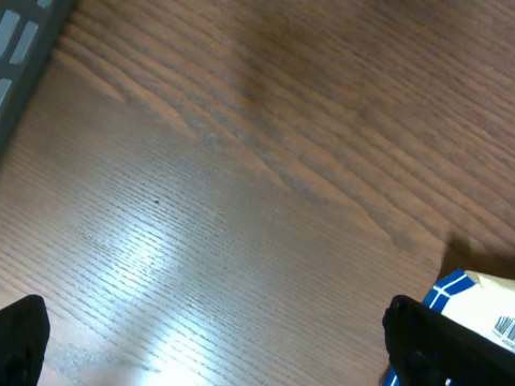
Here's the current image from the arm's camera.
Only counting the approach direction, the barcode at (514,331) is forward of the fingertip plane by 110 mm.
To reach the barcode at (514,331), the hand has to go right.
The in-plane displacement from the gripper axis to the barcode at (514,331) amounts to 218 mm to the right and 127 mm down.
